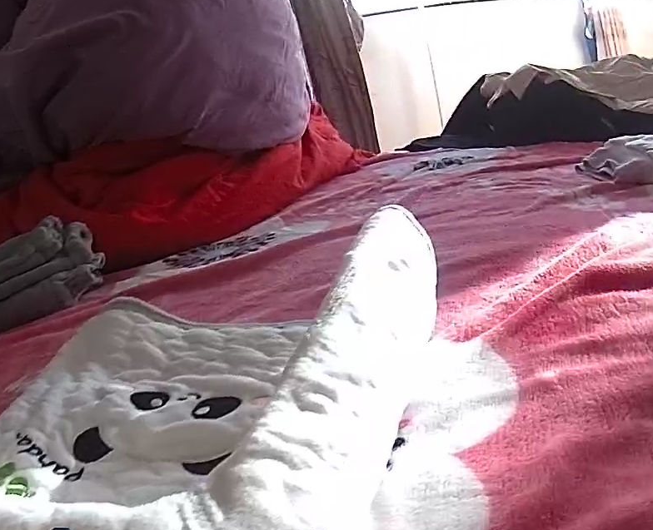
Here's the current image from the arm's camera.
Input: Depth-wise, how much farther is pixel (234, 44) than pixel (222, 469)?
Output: 21.2 inches
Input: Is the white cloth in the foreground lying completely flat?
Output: No, part of it is folded up and sticking up above the rest.
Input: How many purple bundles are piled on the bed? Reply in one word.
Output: One
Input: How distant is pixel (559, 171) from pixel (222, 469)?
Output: 27.1 inches
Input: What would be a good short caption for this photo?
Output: Sunlit bed with scattered fabrics
